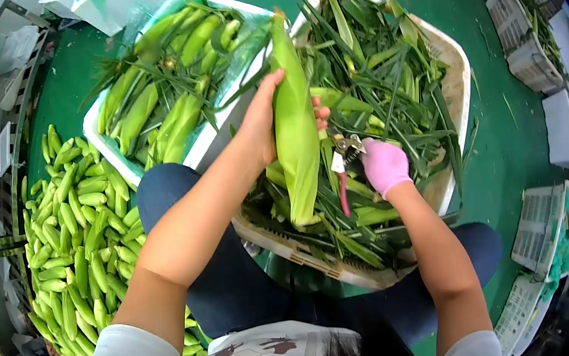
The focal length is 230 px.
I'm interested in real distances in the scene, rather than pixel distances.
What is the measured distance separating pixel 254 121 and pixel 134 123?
1.501 ft

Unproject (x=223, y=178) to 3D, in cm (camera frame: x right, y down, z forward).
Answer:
(-7.7, 0.1, 28.1)

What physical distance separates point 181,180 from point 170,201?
3.7 centimetres

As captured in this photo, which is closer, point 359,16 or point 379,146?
point 379,146

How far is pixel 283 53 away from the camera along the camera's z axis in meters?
0.299

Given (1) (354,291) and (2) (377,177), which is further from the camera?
(1) (354,291)

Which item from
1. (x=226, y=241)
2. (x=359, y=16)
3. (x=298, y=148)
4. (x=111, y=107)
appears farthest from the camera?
(x=111, y=107)

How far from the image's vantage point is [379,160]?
1.291 ft

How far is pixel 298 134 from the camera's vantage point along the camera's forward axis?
0.286 m

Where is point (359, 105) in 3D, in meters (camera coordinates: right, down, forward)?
(0.182, -0.169, 0.504)

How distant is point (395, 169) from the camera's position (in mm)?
375

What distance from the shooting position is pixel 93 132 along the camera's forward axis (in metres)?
0.526

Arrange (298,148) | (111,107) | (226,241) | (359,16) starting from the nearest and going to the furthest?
(298,148) < (226,241) < (359,16) < (111,107)

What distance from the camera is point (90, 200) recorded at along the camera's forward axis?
71.9cm

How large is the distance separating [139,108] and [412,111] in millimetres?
731

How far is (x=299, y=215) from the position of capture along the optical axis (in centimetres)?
28.8

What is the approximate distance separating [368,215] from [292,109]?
1.008 feet

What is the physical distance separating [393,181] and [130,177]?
1.995ft

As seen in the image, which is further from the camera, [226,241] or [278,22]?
[226,241]

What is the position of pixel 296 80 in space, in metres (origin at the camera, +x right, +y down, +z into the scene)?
(0.019, -0.131, 0.293)

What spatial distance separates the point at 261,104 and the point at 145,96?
1.437ft

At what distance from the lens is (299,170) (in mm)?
287

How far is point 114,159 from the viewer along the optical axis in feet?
1.700
